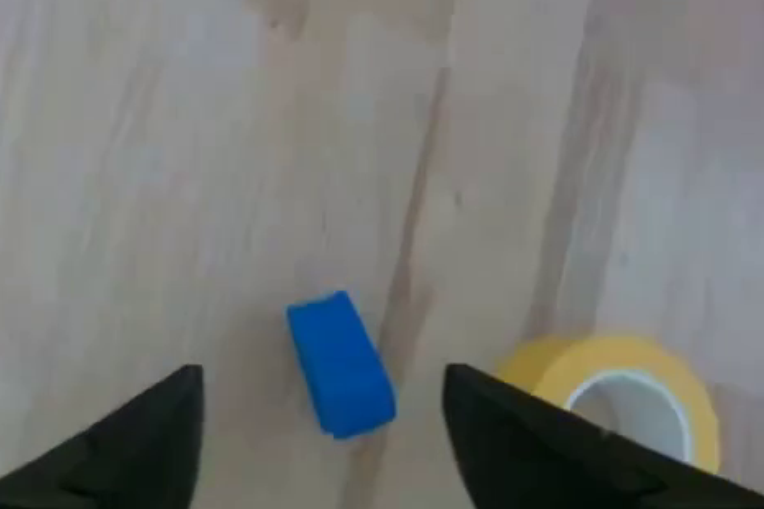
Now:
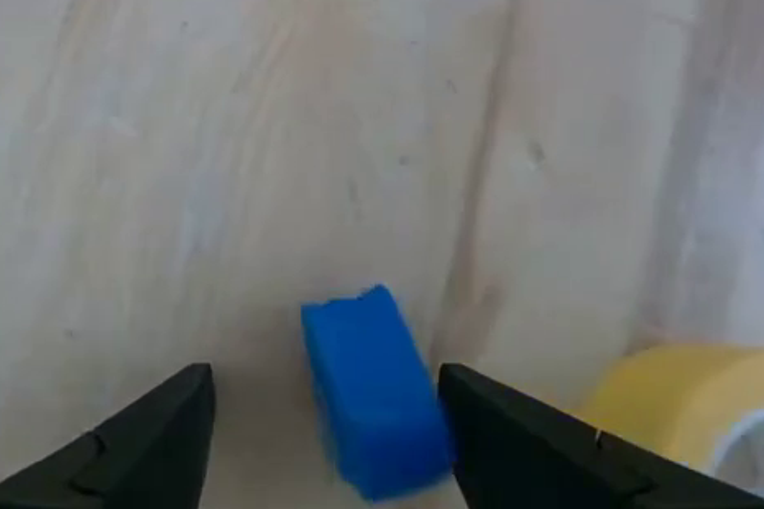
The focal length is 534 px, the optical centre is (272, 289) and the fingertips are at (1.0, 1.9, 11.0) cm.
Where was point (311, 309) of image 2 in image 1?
[293, 309]
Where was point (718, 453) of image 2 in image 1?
[573, 397]
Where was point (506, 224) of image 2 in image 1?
[436, 248]
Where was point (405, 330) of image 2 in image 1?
[359, 323]
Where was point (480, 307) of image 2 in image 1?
[417, 304]
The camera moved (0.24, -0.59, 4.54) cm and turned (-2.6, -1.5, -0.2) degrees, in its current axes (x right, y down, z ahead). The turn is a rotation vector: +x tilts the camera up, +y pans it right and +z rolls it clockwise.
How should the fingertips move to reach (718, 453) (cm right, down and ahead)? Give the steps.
Match in image 1: (573, 397)
Lens distortion: small
Corrected for the turn = (573, 397) rotated by (2.6, 1.5, 0.2) degrees = (589, 375)
Parallax in x = 589 − 718 = -129 px
Pixels from centre = 589 − 272 = 317 px
Depth = (focal length × move right − pixels from centre × move ahead) ÷ parallax = (534 × 0.24 − 317 × 4.54) ÷ (-129) = (128.16 − 1439.18) ÷ (-129) = -1311.02 ÷ (-129) = 10.2 cm
Right of the camera ≈ 8.7 cm
Down from the camera ≈ 3.2 cm
Offset = (right, down, depth) − fingertips = (8.7, 3.2, 10.2) − (1.0, 1.9, 11.0) = (7.7, 1.3, -0.8) cm
Would the fingertips close on that exact spot? no
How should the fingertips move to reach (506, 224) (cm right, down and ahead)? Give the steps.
Match in image 1: (436, 248)
Lens distortion: small
Corrected for the turn = (436, 248) rotated by (2.6, 1.5, 0.2) degrees = (452, 224)
Parallax in x = 452 − 506 = -54 px
Pixels from centre = 452 − 272 = 180 px
Depth = (focal length × move right − pixels from centre × move ahead) ÷ parallax = (534 × 0.24 − 180 × 4.54) ÷ (-54) = (128.16 − 817.2) ÷ (-54) = -689.04 ÷ (-54) = 12.8 cm
Right of the camera = (x − centre x) × depth ÷ focal length = (506 − 272) × 12.8 ÷ 534 = 5.6 cm
Down from the camera = (y − centre y) × depth ÷ focal length = (224 − 289) × 12.8 ÷ 534 = -1.6 cm
Offset = (right, down, depth) − fingertips = (5.6, -1.6, 12.8) − (1.0, 1.9, 11.0) = (4.6, -3.5, 1.8) cm
Would the fingertips close on that exact spot? no
